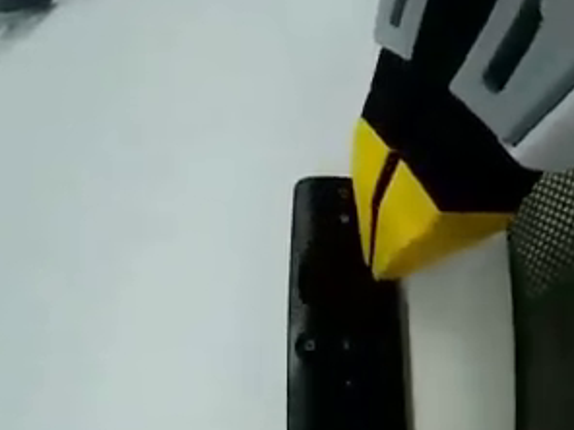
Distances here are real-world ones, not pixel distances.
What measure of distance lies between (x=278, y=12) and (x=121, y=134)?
0.460 ft

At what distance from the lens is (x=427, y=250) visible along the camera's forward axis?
102 millimetres

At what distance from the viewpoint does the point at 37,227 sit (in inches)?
7.59

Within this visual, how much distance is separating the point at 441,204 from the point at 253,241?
0.10m

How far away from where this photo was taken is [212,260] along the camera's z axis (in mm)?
165

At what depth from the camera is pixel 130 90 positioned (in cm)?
24.3

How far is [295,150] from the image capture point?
0.19m

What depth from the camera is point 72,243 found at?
0.599 ft

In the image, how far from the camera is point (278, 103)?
0.693 ft

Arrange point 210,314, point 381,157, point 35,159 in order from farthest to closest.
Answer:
point 35,159
point 210,314
point 381,157

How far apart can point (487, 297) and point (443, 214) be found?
0.243ft

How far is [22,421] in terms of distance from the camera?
13.7 centimetres

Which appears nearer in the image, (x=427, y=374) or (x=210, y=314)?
(x=427, y=374)

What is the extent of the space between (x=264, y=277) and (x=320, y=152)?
66 mm

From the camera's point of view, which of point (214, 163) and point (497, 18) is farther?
point (214, 163)

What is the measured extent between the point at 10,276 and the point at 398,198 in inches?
7.67

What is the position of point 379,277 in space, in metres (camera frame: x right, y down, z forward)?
(0.028, 0.019, 0.122)

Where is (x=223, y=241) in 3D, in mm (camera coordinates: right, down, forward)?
(-26, 10, 169)

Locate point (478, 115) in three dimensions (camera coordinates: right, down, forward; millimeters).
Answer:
(36, -20, 71)

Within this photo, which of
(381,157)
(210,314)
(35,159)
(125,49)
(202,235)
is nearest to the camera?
(381,157)

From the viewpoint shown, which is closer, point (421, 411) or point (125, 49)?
point (421, 411)

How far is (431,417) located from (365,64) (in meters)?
0.19

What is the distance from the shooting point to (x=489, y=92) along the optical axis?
0.07 metres
